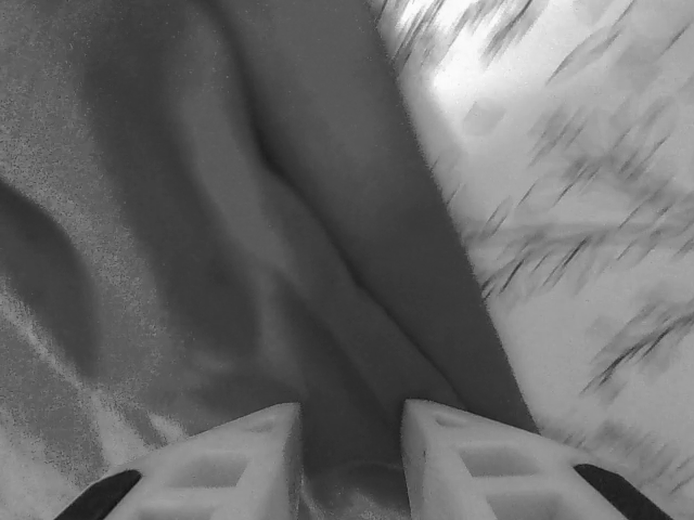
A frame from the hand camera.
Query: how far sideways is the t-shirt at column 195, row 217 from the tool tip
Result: left: 3.6 centimeters
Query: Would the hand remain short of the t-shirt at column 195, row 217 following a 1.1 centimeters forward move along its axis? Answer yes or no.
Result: yes
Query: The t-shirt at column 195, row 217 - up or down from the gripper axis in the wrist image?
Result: up
